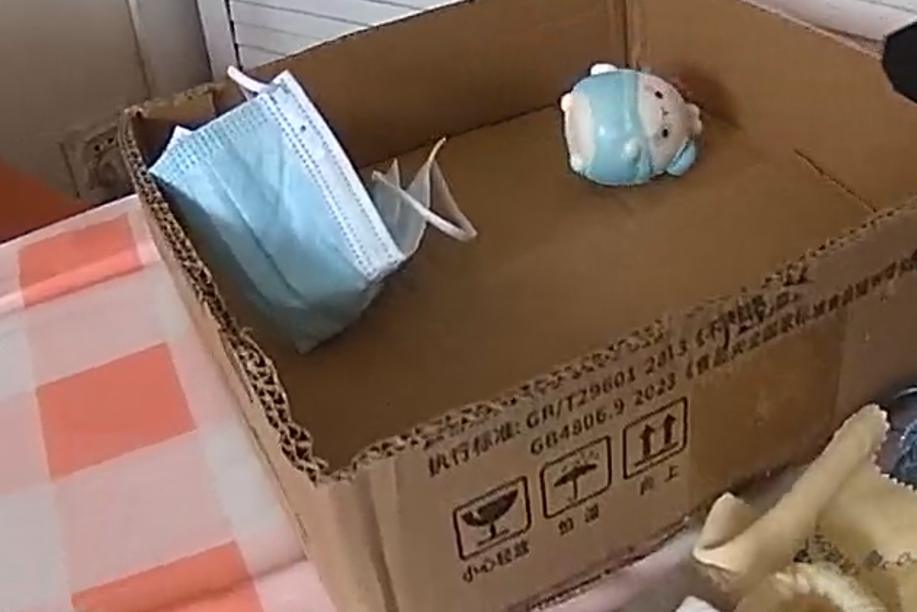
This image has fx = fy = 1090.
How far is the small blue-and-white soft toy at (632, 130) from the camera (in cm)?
43.8
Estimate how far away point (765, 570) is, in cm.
27.5
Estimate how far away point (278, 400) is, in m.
0.253
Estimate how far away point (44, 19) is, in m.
0.951
